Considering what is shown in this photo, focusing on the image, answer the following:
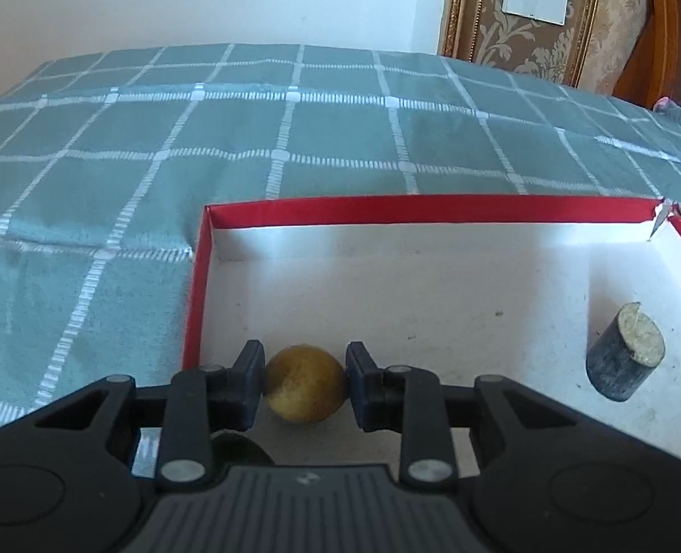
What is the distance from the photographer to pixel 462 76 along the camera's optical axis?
1.460ft

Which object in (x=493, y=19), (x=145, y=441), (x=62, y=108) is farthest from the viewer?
(x=493, y=19)

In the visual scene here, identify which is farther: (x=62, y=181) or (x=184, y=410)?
(x=62, y=181)

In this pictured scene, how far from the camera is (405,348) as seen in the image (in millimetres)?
184

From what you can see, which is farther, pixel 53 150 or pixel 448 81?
pixel 448 81

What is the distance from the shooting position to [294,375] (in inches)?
5.30

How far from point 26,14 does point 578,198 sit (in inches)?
32.35

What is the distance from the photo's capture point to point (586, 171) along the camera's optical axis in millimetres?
331

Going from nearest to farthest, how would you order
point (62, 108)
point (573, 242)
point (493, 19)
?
point (573, 242)
point (62, 108)
point (493, 19)

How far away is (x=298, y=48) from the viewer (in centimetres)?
46.8

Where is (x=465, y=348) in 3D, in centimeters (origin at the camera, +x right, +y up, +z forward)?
(5.8, -3.3, 18.6)

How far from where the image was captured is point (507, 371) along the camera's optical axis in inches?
7.08

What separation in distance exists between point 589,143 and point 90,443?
1.525ft

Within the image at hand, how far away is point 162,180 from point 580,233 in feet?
0.91

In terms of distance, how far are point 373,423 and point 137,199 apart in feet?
0.69

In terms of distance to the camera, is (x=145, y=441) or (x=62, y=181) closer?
(x=145, y=441)

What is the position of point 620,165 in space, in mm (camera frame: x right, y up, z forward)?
(288, 106, 349)

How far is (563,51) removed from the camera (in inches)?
28.88

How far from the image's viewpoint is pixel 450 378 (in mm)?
175

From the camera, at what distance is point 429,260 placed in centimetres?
22.1

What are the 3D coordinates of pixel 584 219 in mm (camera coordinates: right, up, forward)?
(157, 34, 235)

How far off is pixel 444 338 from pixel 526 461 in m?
0.13

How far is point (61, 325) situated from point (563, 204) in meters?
0.28
